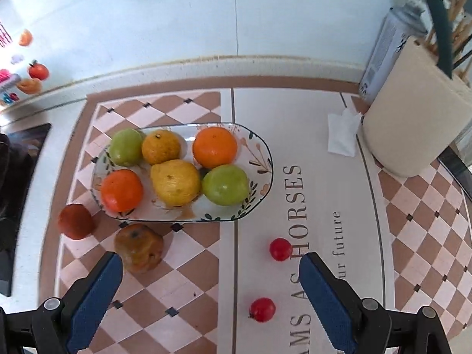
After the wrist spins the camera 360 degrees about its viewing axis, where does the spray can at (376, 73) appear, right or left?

right

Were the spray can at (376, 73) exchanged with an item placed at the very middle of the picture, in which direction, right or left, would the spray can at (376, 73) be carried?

left

